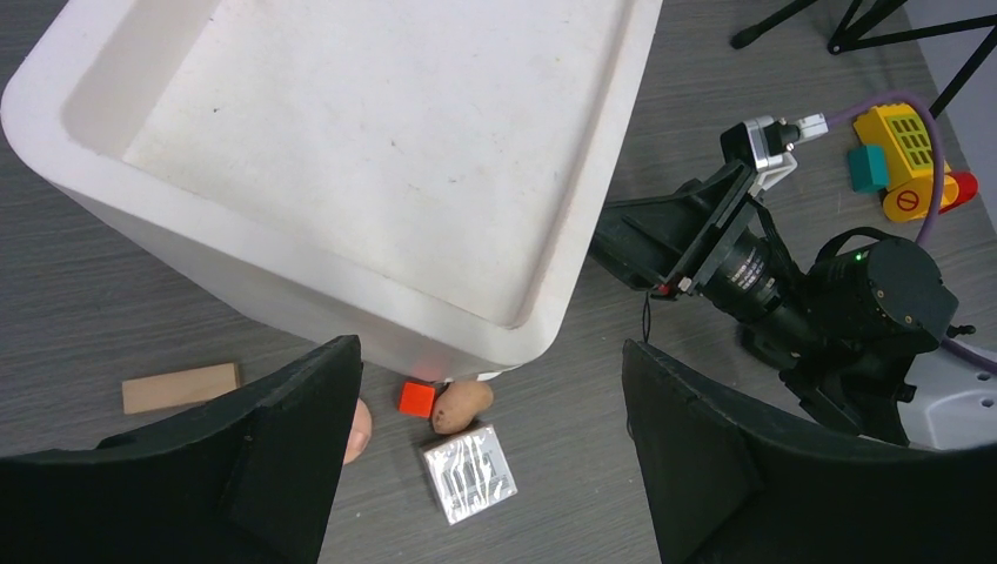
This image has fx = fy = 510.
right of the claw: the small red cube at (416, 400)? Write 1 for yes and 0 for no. 0
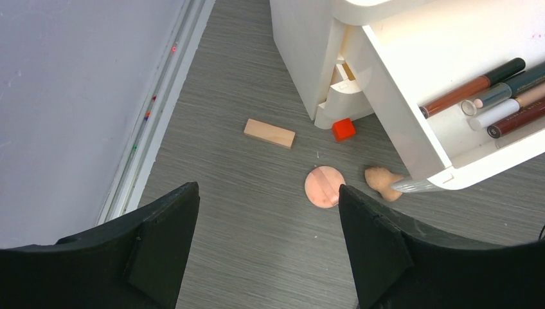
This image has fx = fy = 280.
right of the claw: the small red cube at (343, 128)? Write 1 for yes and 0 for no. 1
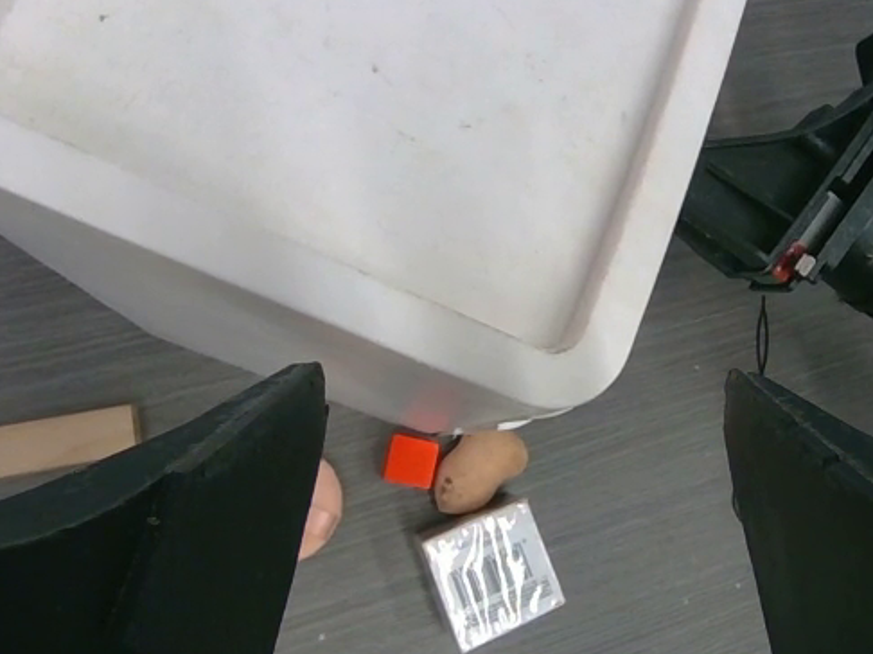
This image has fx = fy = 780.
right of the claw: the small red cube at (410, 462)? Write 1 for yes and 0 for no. 0
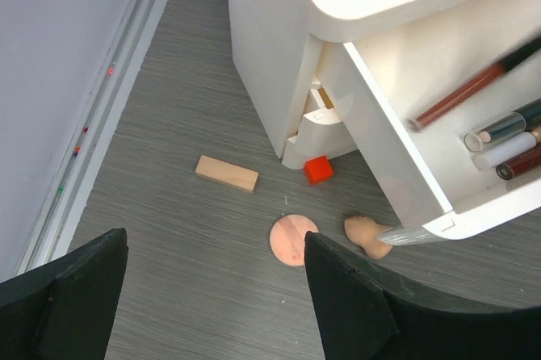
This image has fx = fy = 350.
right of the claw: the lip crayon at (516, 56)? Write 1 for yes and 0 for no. 1
